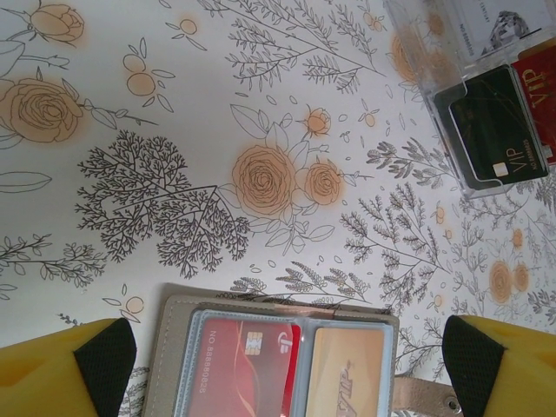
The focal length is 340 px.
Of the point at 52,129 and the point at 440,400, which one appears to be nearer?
the point at 52,129

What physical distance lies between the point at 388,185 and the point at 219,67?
14.0 cm

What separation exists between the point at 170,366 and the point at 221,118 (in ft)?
0.407

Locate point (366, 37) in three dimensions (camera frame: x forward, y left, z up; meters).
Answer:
(0.244, -0.062, 0.125)

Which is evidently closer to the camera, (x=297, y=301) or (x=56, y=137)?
(x=56, y=137)

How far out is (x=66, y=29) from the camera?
145 millimetres

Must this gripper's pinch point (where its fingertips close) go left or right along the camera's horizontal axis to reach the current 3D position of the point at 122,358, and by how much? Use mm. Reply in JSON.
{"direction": "left", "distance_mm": 43}

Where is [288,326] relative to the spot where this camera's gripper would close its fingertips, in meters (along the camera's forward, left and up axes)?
(0.083, -0.002, -0.027)

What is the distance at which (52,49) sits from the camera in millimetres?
142

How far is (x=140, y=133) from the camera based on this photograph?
157 millimetres

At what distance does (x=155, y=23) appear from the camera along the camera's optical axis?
0.165 meters

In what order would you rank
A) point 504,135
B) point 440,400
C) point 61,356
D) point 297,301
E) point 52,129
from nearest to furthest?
1. point 61,356
2. point 52,129
3. point 297,301
4. point 440,400
5. point 504,135

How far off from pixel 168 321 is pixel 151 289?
0.65 inches

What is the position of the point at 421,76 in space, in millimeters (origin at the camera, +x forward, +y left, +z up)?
(275, -115, 108)

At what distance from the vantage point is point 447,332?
0.296 ft

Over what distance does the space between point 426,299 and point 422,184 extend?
0.289ft

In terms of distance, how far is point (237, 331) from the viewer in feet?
0.533

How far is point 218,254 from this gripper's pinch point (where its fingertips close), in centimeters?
8.6

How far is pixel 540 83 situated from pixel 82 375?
0.318 metres

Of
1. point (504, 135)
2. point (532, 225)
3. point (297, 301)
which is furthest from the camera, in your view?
point (532, 225)

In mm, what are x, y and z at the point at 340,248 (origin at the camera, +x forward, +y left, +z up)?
(215, -37, -25)

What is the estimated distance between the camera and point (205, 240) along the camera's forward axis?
6.67 inches

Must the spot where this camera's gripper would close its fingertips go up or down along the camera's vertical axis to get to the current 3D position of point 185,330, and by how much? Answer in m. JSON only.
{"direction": "down", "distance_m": 0.022}

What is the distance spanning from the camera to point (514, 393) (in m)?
0.065

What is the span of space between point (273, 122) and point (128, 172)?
0.085 m

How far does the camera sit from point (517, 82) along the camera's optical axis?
244 millimetres

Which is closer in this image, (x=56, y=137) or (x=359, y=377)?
(x=56, y=137)
